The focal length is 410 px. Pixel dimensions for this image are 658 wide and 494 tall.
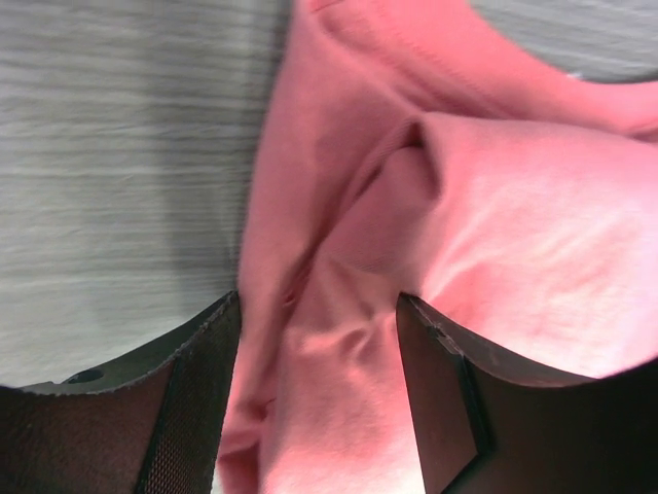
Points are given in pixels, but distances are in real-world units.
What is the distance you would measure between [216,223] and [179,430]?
0.069m

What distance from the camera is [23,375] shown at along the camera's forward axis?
137 millimetres

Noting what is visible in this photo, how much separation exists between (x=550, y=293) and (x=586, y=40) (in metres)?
0.097

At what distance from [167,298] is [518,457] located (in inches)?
4.68

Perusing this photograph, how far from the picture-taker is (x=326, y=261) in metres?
0.138

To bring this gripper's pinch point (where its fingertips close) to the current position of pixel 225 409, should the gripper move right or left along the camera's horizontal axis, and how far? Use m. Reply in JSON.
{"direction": "left", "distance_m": 0.029}

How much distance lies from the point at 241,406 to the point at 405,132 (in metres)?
0.119

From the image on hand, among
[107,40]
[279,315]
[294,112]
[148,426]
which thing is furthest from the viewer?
[279,315]

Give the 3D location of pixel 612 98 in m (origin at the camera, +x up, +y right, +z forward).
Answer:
(0.061, 0.114, 0.161)

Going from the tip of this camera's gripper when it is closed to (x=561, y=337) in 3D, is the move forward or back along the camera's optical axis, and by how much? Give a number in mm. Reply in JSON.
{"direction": "forward", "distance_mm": 23}

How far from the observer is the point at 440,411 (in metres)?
0.096

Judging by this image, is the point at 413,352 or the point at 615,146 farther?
the point at 615,146

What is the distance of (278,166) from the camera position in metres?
0.129

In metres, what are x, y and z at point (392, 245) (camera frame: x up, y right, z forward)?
(0.001, 0.020, 0.132)

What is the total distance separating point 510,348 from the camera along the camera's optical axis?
0.167m

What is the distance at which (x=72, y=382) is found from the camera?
0.226 ft

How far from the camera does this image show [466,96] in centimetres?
14.4

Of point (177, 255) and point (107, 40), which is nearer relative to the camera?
point (107, 40)

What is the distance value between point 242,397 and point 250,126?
0.333 feet

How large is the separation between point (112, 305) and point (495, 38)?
15.9 cm

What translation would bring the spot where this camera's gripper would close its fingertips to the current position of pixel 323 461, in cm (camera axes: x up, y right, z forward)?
(-6.1, 0.1, 0.0)

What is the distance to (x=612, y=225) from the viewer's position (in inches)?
5.90

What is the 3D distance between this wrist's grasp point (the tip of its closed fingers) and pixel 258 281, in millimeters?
24

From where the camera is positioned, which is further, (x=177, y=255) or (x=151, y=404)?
(x=177, y=255)

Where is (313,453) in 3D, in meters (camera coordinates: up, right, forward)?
(-0.075, -0.006, 0.148)

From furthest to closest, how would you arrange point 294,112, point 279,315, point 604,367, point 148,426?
point 604,367
point 279,315
point 294,112
point 148,426

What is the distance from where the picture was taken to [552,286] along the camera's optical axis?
0.525ft
